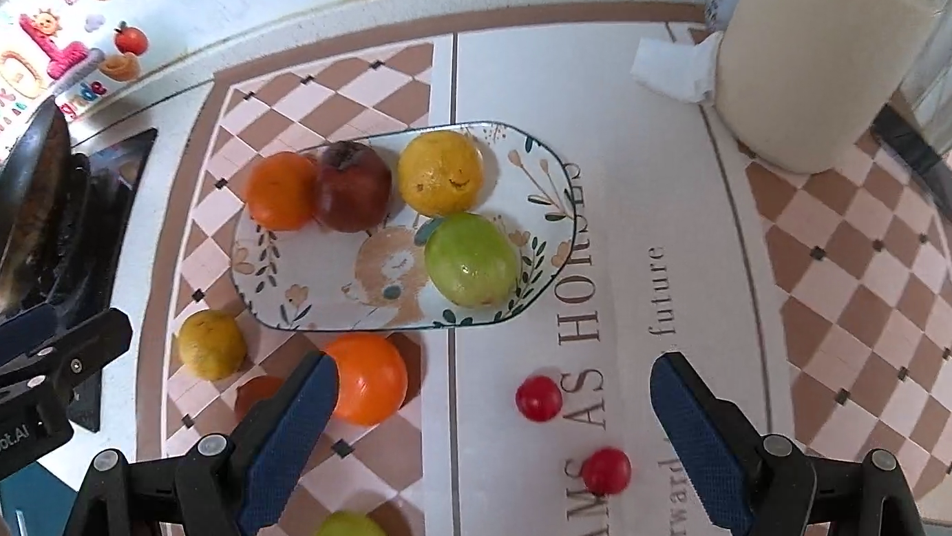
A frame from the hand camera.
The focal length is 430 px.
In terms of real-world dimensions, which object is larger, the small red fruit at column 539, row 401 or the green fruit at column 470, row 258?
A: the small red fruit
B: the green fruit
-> B
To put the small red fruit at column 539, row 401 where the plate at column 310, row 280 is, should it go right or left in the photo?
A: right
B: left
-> B
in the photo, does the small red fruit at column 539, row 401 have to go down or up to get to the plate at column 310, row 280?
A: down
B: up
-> B
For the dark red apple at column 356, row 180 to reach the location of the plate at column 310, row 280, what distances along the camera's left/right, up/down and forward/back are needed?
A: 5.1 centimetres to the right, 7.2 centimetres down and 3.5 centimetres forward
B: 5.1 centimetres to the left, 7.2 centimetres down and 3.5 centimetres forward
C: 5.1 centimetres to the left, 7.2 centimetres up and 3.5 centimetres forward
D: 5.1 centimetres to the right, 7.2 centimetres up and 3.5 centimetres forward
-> B
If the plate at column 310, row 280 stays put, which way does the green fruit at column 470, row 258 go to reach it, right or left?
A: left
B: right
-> A
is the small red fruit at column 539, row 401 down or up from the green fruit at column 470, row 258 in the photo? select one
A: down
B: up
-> A
